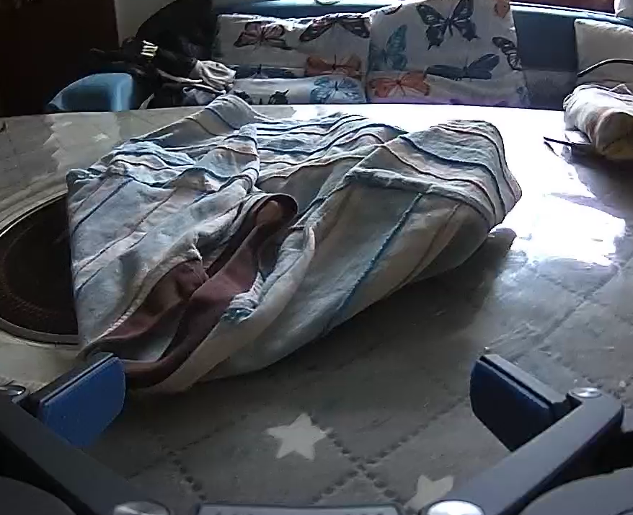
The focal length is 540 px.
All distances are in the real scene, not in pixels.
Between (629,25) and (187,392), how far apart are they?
7.336ft

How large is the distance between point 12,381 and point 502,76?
192.5 centimetres

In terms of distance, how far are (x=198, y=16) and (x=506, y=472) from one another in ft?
6.958

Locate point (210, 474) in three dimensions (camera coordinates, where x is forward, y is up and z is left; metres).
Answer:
(0.195, -0.085, 0.041)

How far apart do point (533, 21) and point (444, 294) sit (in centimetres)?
195.4

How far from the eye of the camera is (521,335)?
0.260 meters

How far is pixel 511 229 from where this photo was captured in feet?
1.165

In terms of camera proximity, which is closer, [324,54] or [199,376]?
[199,376]

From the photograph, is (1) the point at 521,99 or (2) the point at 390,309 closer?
(2) the point at 390,309

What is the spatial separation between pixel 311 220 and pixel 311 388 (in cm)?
10.0

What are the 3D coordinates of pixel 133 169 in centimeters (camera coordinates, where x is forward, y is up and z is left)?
(42.1, 7.2, 15.1)

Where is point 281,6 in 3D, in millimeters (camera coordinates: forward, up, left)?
(1956, 990, 134)

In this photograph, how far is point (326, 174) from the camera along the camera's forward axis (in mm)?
355

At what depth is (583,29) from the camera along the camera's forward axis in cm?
176.1

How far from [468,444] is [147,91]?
1.670 metres

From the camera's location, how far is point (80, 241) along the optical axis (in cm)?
33.7

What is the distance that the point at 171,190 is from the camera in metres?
0.390

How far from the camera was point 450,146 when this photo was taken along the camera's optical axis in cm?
35.0

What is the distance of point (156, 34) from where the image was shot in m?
1.956

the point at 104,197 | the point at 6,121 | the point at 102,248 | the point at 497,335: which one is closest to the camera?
the point at 497,335

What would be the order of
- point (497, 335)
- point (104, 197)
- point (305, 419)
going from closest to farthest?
point (305, 419) → point (497, 335) → point (104, 197)

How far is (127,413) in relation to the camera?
221 millimetres

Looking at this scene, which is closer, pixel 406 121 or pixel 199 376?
pixel 199 376
